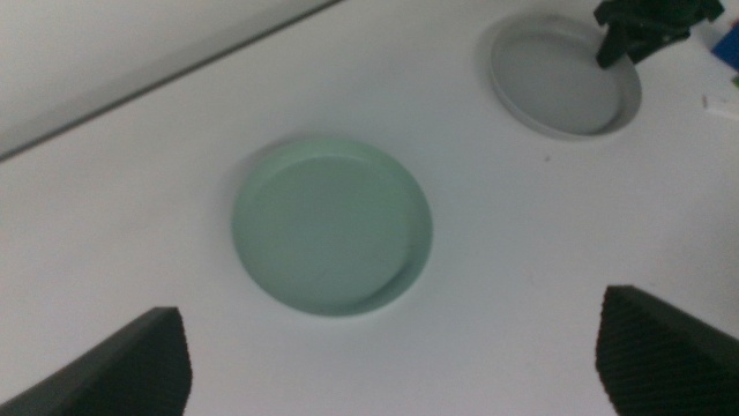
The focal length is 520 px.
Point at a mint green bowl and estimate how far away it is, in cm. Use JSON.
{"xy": [329, 225], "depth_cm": 50.2}
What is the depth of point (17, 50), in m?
0.490
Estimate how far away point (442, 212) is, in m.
0.530
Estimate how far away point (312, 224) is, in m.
0.500
